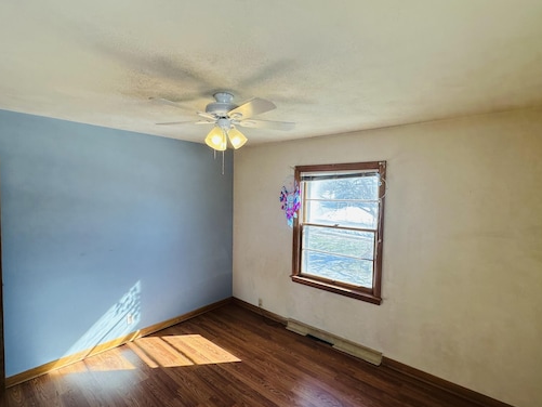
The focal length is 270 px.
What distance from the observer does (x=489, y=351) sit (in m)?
2.12

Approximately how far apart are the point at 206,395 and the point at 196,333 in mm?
1079

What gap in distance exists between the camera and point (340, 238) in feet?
10.1

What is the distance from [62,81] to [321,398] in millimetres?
3016

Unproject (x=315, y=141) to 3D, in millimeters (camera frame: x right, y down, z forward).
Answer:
(534, -739, 3178)

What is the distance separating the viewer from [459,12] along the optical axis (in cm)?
97

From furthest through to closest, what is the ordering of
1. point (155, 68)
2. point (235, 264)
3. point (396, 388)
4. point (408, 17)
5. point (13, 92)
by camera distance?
point (235, 264)
point (396, 388)
point (13, 92)
point (155, 68)
point (408, 17)

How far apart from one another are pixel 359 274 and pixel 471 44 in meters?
2.30

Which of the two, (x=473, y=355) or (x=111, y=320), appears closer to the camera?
(x=473, y=355)

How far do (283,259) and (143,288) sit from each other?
1.76m

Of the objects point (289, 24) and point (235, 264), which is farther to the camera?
point (235, 264)

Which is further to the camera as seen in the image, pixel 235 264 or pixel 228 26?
pixel 235 264

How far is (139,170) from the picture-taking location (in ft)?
10.3

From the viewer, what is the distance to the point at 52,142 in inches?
101

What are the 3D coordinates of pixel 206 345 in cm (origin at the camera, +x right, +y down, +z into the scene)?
(-73, 161, 299)

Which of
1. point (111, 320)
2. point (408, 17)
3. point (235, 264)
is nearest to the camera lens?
point (408, 17)

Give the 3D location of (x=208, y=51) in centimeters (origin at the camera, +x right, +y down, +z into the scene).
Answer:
(-30, -73, 130)

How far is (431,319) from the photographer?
7.86ft

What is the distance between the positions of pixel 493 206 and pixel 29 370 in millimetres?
4279

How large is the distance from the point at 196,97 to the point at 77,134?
5.21ft

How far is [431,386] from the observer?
7.72ft

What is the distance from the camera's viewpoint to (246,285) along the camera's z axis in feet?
13.1

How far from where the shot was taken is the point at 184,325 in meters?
3.47
